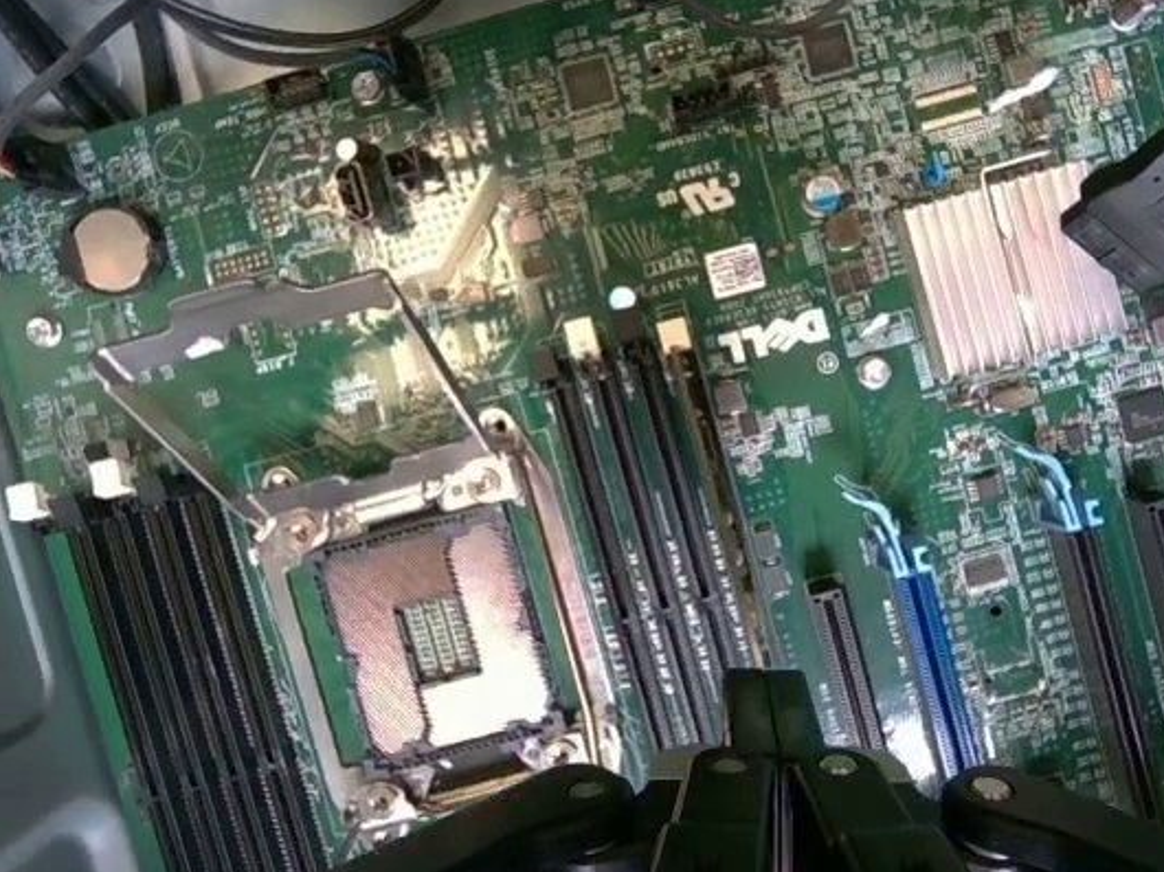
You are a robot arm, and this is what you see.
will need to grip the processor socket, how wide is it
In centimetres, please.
4.9 cm
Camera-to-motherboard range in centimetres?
21.2 cm
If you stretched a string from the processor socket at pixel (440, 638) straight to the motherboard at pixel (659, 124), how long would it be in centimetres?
14.0 cm
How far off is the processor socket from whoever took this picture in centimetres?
21.7 cm
